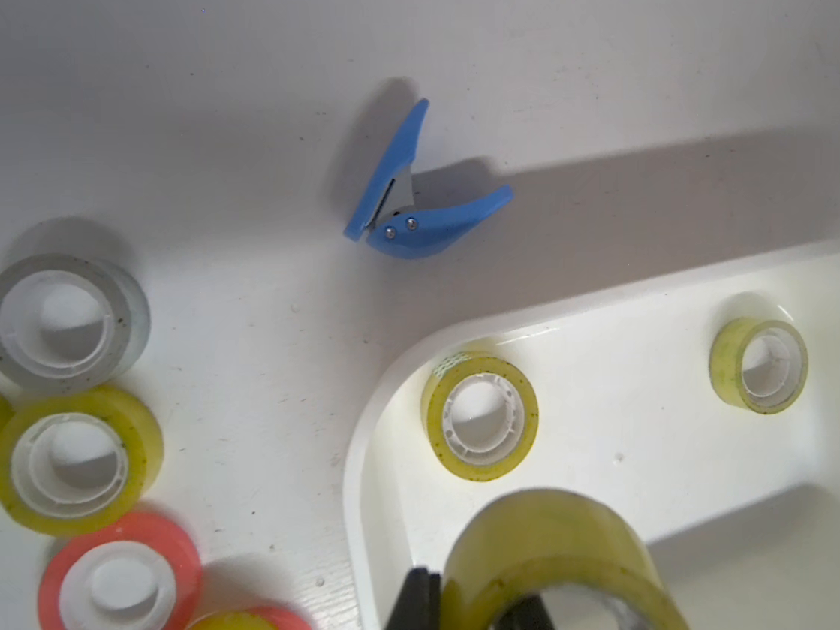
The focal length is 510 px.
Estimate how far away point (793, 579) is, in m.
0.240
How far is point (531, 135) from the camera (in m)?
0.232
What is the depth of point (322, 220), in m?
0.212
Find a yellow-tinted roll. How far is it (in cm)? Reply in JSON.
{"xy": [81, 446], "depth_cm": 19.6}
